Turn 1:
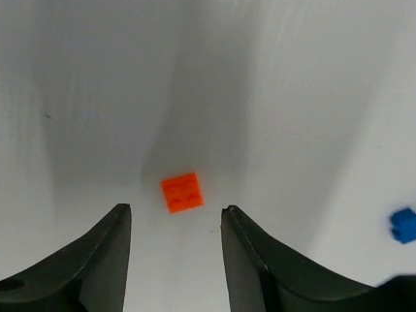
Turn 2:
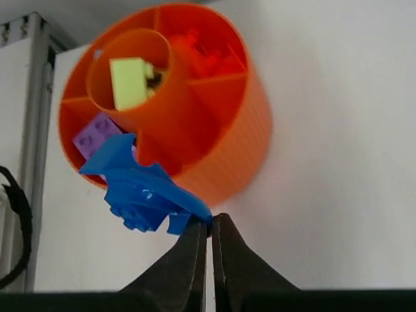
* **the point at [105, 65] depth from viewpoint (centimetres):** 27.4
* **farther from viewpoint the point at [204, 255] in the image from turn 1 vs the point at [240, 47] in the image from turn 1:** point at [204, 255] in the image from turn 1
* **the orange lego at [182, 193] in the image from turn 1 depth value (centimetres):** 16.7
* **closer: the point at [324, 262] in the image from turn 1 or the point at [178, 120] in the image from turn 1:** point at [178, 120] in the image from turn 1
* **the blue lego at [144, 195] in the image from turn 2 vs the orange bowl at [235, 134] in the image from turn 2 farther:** orange bowl
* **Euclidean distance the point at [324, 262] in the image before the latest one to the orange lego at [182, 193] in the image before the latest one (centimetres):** 9.1
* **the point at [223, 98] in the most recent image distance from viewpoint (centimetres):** 27.6
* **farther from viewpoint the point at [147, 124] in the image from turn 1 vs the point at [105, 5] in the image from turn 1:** point at [147, 124] in the image from turn 1
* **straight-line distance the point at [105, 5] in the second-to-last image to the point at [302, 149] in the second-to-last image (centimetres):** 10.0
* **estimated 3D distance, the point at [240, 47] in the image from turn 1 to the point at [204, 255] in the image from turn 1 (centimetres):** 10.0
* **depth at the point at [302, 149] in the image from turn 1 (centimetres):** 17.0
